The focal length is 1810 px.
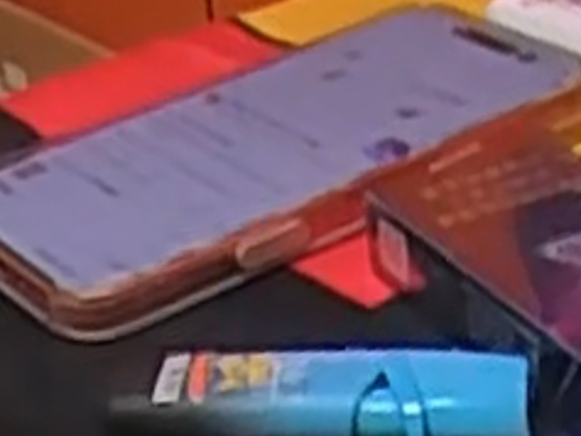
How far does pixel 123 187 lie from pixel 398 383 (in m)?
0.117

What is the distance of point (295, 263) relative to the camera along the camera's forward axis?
1.399 ft

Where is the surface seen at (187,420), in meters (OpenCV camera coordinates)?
(-0.020, 0.040, 0.361)

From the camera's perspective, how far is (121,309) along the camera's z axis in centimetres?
40.6

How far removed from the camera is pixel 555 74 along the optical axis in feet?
1.566

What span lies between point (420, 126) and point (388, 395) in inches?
4.86

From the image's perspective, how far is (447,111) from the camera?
0.464m

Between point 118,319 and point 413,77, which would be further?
point 413,77

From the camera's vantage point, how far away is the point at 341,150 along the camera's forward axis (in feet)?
1.483

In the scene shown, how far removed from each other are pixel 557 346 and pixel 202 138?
0.144m

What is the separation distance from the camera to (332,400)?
35.6 centimetres

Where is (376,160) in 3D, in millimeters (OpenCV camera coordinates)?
(21, -14, 446)

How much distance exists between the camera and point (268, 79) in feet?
1.632

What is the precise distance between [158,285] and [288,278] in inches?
1.34

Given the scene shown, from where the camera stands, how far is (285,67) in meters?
0.502

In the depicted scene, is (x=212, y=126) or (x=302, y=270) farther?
(x=212, y=126)

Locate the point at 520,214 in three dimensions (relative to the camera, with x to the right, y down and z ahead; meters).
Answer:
(0.050, -0.001, 0.395)

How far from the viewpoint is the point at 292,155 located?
0.454 metres

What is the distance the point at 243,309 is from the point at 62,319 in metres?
0.043

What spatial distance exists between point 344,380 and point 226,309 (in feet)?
0.214

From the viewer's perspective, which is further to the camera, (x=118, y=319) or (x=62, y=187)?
(x=62, y=187)
